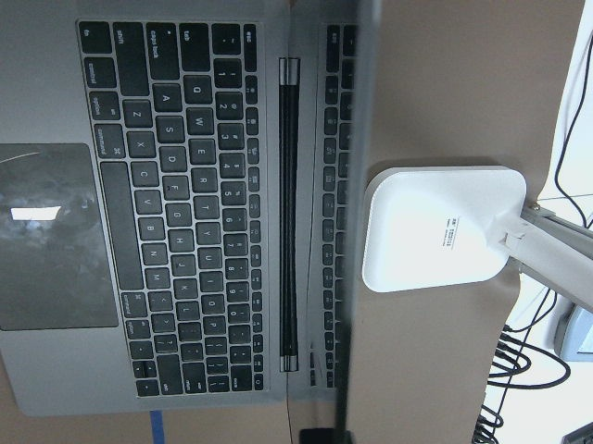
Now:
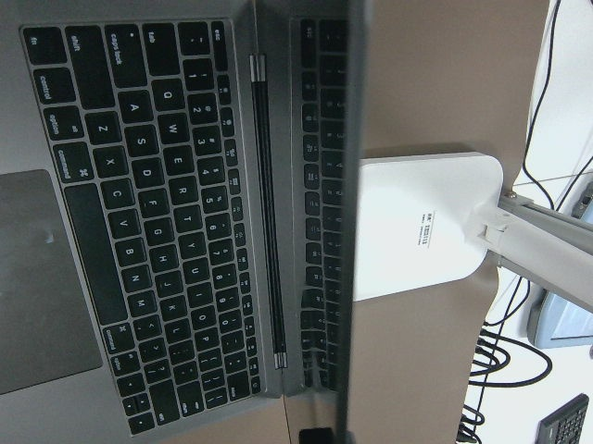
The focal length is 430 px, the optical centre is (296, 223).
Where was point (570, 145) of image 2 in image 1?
out of view
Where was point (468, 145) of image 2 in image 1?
[494, 159]
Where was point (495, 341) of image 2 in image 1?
[519, 348]
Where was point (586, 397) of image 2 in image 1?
out of view
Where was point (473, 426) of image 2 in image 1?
[493, 429]
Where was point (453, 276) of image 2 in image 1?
[475, 276]
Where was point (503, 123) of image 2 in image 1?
[530, 141]
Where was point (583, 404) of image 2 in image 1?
out of view
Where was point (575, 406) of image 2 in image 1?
out of view
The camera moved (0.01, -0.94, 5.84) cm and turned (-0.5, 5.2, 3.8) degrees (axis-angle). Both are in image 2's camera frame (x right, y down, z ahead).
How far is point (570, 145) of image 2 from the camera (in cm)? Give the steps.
In image 1: out of view, so can't triangulate
Estimated depth ≈ 61.8 cm
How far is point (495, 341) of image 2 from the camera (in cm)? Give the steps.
In image 1: (519, 348)
Lens distortion: small
Corrected for the turn = (519, 348) rotated by (0.5, -5.2, -3.8) degrees = (478, 326)
Shift in x = 478 − 495 = -17 px
Pixels from centre = 478 − 296 = 182 px
Depth = (focal length × move right − pixels from centre × move ahead) / shift = (430 × 0.01 − 182 × 5.84) / (-17) = (4.3 − 1062.88) / (-17) = -1058.58 / (-17) = 62.3 cm
